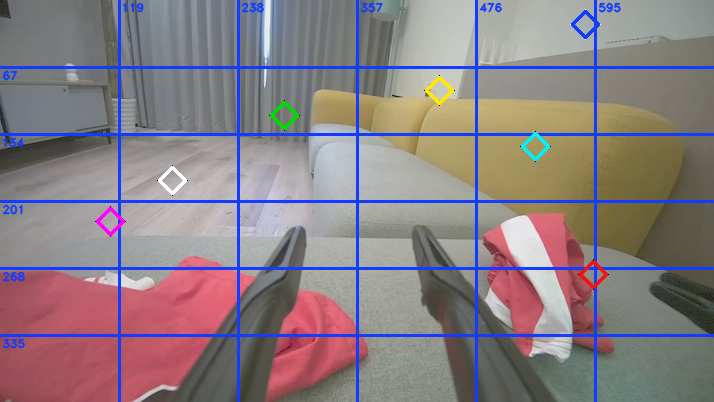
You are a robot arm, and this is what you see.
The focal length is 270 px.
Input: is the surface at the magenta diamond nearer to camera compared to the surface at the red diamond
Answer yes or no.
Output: no
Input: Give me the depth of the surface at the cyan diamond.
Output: about 0.807 metres
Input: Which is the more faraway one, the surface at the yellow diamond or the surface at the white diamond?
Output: the surface at the yellow diamond
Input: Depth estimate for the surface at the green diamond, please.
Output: about 3.373 metres
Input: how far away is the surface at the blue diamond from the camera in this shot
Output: about 1.220 metres
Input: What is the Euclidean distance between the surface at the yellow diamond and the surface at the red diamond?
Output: about 1.937 metres
